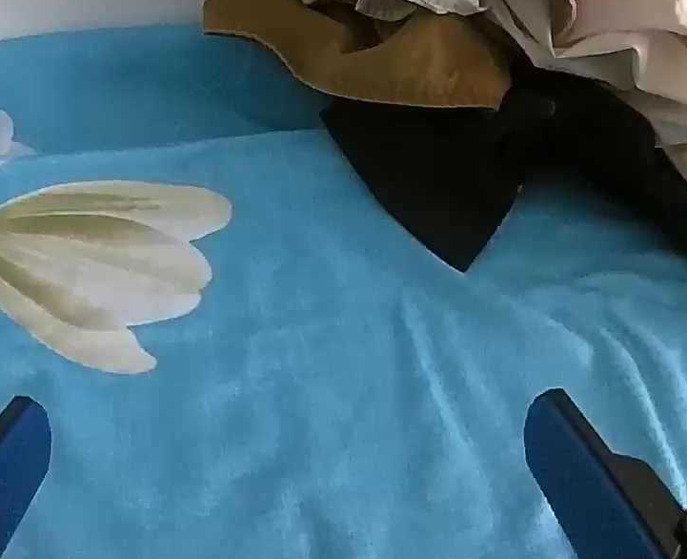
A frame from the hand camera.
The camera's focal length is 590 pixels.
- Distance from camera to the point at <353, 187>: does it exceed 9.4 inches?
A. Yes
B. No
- A.
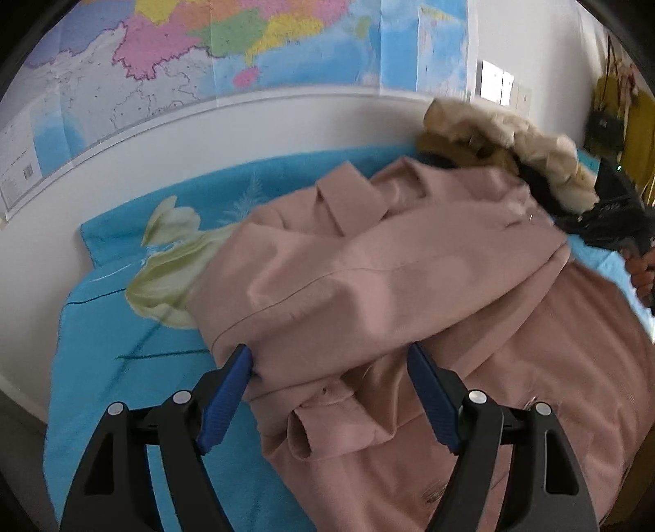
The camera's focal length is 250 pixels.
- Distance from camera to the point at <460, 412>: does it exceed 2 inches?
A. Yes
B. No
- A.
